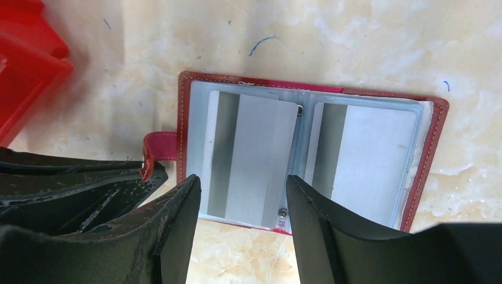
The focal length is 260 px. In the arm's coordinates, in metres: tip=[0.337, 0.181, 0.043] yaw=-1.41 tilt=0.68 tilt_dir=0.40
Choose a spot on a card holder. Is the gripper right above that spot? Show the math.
Card holder: at (266, 129)
Spot straight below the gripper: (249, 170)
Error right in the image ≈ 0.010 m
Error up in the image ≈ 0.027 m
Image right, in the arm's axes = (cos(yaw), sin(yaw)) = (cos(-1.41), sin(-1.41)) = (0.160, -0.987)
Image up, in the arm's axes = (-sin(yaw), cos(yaw)) = (0.987, 0.160)
Move = error right × image right + error up × image up = 0.010 × (0.160, -0.987) + 0.027 × (0.987, 0.160) = (0.028, -0.006) m
Goal = tip + move = (0.337, 0.181) + (0.028, -0.006) = (0.365, 0.175) m
Distance to move = √(0.028² + (-0.006)²) = 0.029 m
Lined up (within 0.02 m)? 0.029 ≥ 0.02, so no
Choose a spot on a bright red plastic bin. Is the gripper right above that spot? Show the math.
Bright red plastic bin: at (35, 66)
Spot straight below the gripper: (249, 170)
Error right in the image ≈ -0.117 m
Error up in the image ≈ 0.062 m
Image right, in the arm's axes = (cos(yaw), sin(yaw)) = (cos(-1.41), sin(-1.41)) = (0.160, -0.987)
Image up, in the arm's axes = (-sin(yaw), cos(yaw)) = (0.987, 0.160)
Move = error right × image right + error up × image up = -0.117 × (0.160, -0.987) + 0.062 × (0.987, 0.160) = (0.042, 0.125) m
Goal = tip + move = (0.337, 0.181) + (0.042, 0.125) = (0.379, 0.306) m
Distance to move = √(0.042² + 0.125²) = 0.132 m
Lined up (within 0.02 m)? 0.132 ≥ 0.02, so no
